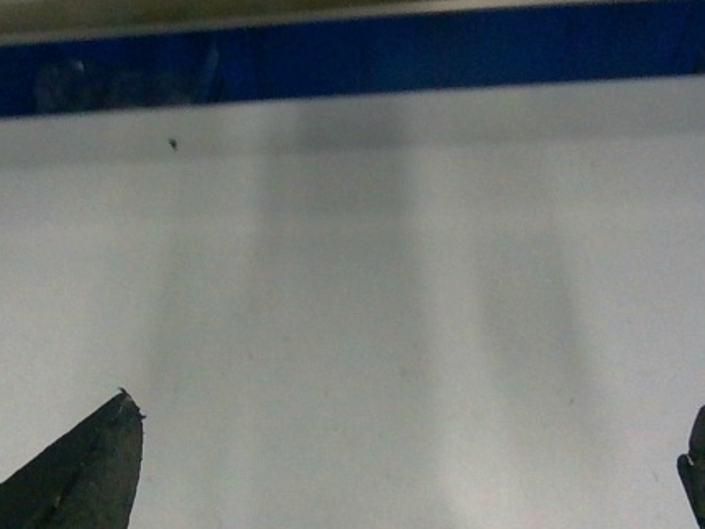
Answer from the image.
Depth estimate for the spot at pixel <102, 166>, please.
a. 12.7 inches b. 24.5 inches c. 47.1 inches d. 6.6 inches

a.

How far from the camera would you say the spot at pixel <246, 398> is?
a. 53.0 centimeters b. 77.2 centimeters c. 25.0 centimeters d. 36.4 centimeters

c.

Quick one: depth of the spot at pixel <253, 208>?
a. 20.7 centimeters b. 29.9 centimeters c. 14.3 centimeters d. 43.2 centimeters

b.

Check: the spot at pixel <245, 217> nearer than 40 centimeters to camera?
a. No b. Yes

b.

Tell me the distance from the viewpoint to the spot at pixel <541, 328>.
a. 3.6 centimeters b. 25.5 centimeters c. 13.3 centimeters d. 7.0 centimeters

b.

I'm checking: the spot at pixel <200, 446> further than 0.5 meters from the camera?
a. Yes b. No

b.

